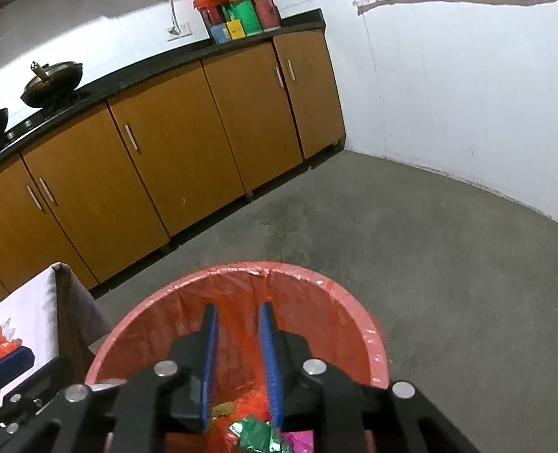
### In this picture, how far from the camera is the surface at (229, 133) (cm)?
122.9 cm

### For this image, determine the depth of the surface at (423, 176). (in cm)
131.0 cm

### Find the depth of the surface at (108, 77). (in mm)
1243 mm

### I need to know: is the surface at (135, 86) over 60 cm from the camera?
Yep

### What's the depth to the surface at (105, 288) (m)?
1.123 m

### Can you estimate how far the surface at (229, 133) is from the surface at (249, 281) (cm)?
103.7 cm

